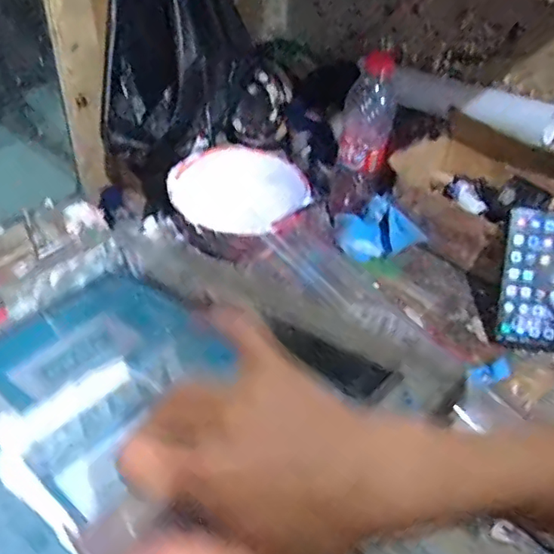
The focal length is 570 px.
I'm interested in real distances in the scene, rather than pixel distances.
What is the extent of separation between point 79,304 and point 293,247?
0.252 metres

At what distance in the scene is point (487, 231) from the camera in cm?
69.8

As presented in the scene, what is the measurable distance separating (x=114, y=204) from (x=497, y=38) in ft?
2.051

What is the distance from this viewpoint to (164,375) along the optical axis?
1.657 feet

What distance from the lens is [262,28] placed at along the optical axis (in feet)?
3.398

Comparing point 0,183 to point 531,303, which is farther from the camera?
point 0,183

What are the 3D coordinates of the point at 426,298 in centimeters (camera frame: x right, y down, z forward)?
(18.7, 2.7, 71.9)

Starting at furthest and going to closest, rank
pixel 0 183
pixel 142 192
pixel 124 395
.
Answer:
pixel 142 192, pixel 0 183, pixel 124 395

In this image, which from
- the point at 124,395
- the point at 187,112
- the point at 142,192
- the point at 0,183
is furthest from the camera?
the point at 142,192

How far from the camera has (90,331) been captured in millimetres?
580

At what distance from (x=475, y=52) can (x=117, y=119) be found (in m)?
0.483

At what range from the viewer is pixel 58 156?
89.8cm

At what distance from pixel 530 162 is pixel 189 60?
17.92 inches

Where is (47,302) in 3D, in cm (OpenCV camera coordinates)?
(-24.9, 2.7, 62.1)

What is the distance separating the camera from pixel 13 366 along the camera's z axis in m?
0.550

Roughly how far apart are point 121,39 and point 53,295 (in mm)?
331

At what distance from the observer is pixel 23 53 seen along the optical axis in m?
0.782

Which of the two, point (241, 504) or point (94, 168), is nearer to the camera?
point (241, 504)

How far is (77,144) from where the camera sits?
901mm

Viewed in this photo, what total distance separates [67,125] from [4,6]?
187 mm

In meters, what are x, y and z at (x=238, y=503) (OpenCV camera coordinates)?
(-0.017, 0.100, 0.253)

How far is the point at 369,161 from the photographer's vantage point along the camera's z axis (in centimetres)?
74.7

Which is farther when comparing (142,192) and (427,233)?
(142,192)
